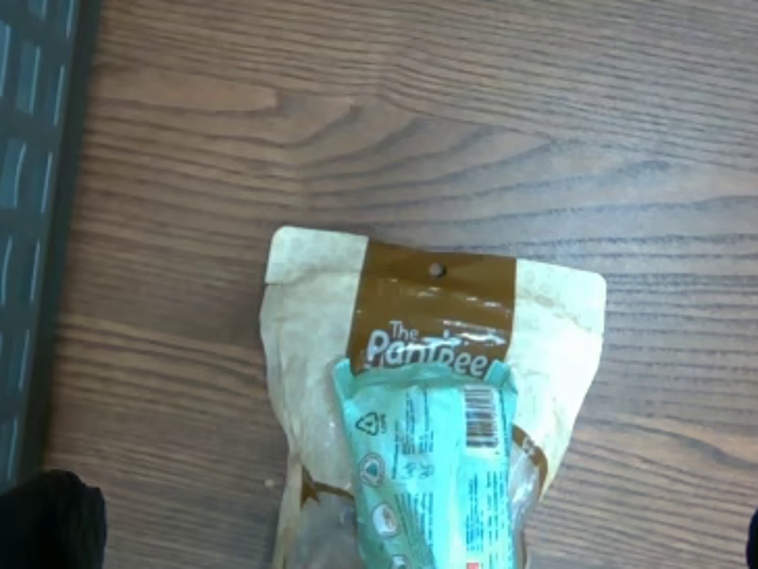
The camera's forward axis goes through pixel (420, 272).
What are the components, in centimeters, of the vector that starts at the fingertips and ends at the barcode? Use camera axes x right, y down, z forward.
(2.6, 1.6, 18.0)
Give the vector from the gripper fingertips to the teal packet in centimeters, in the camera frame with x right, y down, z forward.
(0.5, 2.3, 17.1)
